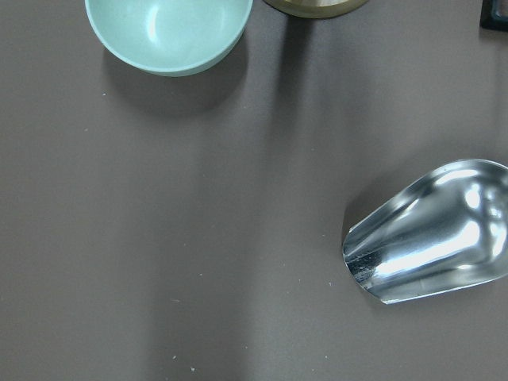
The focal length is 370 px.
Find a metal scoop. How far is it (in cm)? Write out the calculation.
Location: (433, 234)
Edges: (418, 179), (442, 293)
Apparent size = sqrt((442 - 418)^2 + (293 - 179)^2) = 116 px
Real size: about 9.6 cm
Depth = focal length * real size / apparent size = 370 * 9.6 / 116 = 30.6 cm
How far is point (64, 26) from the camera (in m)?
0.346
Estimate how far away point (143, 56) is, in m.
0.319
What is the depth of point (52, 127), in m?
0.340
